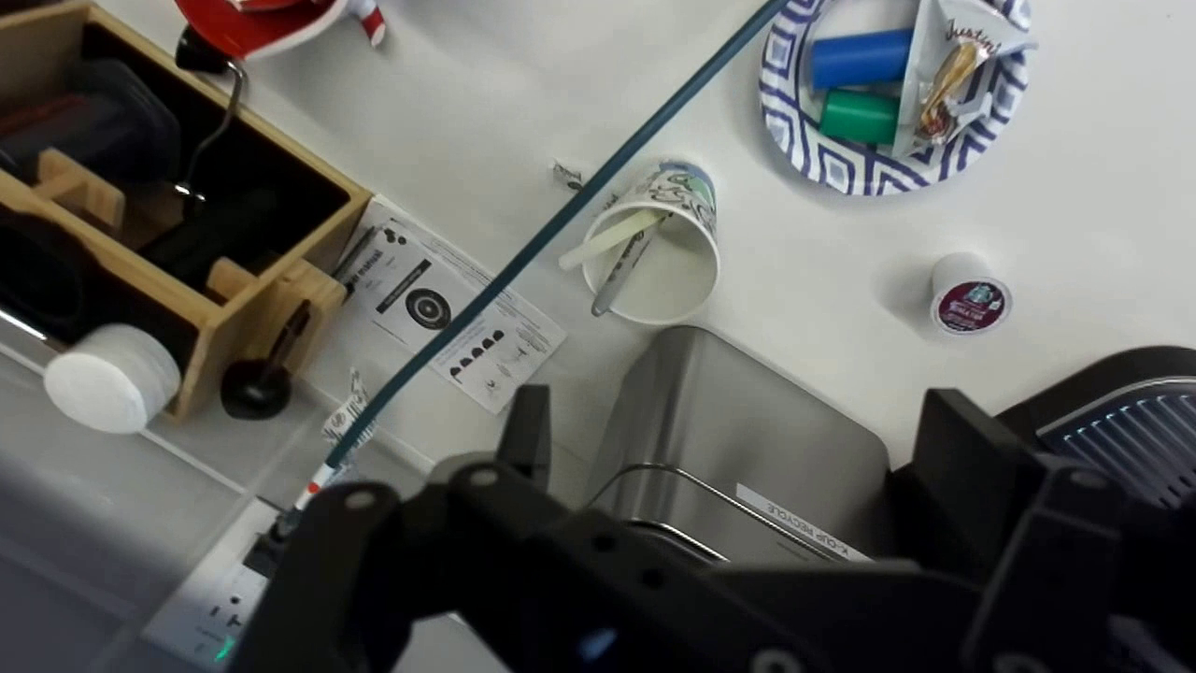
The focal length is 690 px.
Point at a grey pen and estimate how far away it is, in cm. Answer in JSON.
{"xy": [633, 253], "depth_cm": 44.9}
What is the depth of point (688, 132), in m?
0.48
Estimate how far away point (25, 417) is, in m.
0.48
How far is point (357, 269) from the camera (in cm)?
60.1
